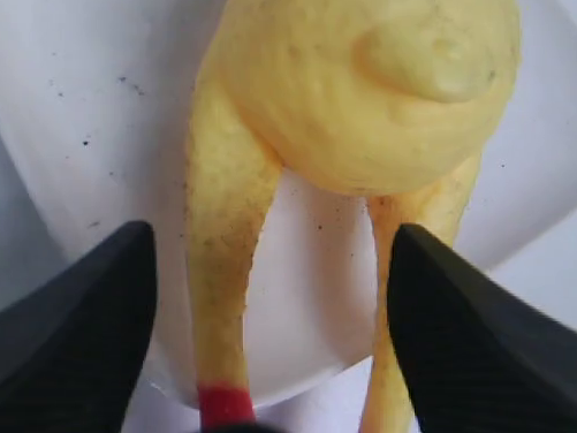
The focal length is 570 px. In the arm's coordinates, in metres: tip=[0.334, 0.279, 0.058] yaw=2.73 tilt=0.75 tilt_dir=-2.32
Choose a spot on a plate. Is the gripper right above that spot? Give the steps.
Plate: at (39, 54)
Spot straight below the gripper: (247, 297)
Offset right in the picture ~ -0.059 m
Offset up in the picture ~ 0.076 m
Picture right, in the arm's axes = (cos(yaw), sin(yaw)) = (cos(2.73), sin(2.73)) = (-0.916, 0.400)
Picture up, in the arm's axes = (-sin(yaw), cos(yaw)) = (-0.400, -0.916)
Move = offset right * picture right + offset up * picture up = -0.059 * (-0.916, 0.400) + 0.076 * (-0.400, -0.916) = (0.024, -0.093) m
Goal = tip + move = (0.334, 0.279) + (0.024, -0.093) = (0.358, 0.186) m
Distance to move = sqrt(0.024**2 + (-0.093)**2) = 0.096 m
Lined up (within 0.02 m)? 0.096 >= 0.02, so no
